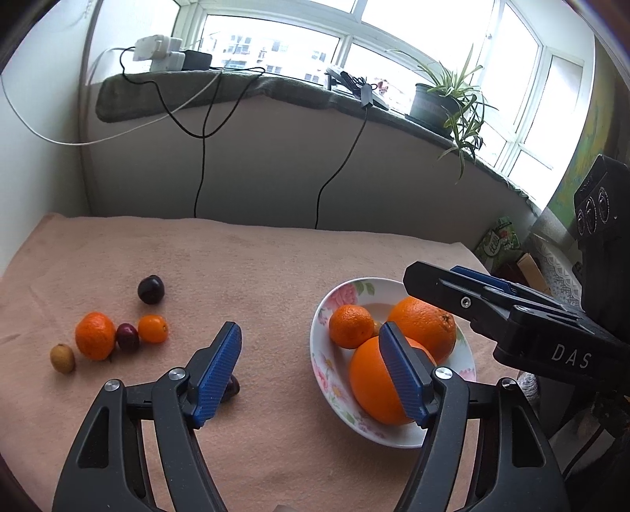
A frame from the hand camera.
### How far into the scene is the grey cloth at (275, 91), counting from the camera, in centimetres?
31.7 centimetres

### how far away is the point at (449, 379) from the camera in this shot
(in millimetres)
67 millimetres

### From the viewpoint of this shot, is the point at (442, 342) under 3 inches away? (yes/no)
no

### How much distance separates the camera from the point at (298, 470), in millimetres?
125 millimetres

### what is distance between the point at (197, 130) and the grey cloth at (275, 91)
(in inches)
5.6 inches

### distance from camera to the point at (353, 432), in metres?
0.157 metres

